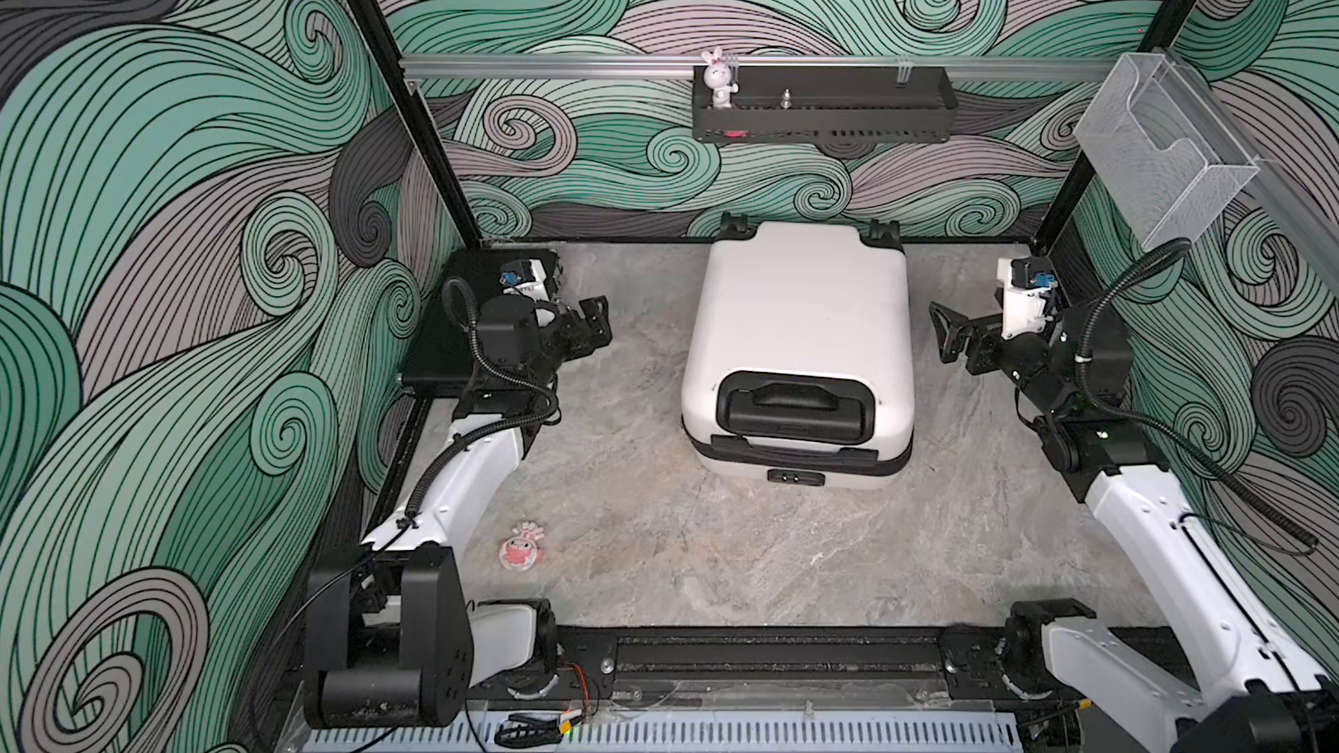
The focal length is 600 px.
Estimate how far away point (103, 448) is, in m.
0.54
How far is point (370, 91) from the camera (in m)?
0.94
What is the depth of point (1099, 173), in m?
0.95
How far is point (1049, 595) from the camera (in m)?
0.81
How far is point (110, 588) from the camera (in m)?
0.54
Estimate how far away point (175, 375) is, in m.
0.61
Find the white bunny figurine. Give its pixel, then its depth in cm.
(717, 74), 89.4 cm
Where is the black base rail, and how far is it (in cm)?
(633, 660), 76.2 cm
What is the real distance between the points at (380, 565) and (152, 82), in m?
0.53
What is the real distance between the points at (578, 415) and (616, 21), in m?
0.63
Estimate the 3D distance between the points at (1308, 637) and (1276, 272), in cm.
43.4
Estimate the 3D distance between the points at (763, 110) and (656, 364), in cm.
46.4
